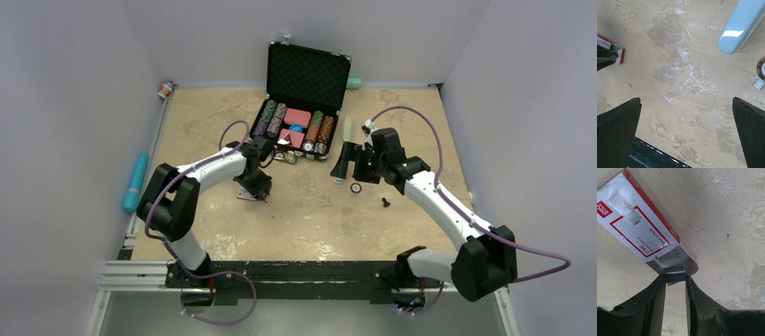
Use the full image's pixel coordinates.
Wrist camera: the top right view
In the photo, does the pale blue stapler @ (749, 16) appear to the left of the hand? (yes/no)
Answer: no
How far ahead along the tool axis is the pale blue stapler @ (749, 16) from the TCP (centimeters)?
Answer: 9 centimeters
